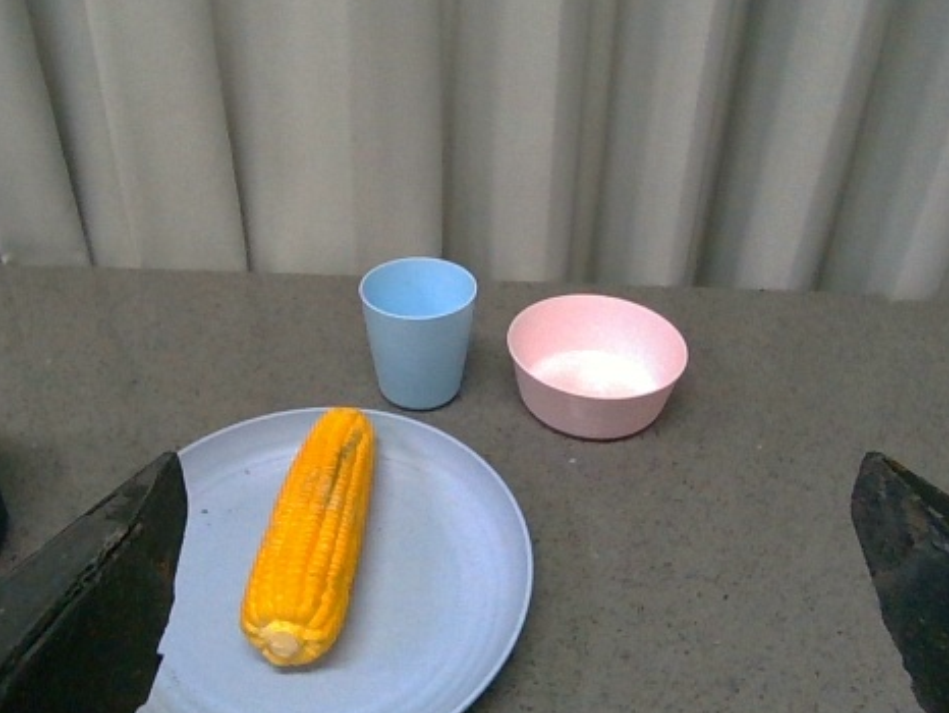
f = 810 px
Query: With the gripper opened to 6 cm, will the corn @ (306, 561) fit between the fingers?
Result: yes
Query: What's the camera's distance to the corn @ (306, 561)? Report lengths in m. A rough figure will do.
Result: 0.38 m
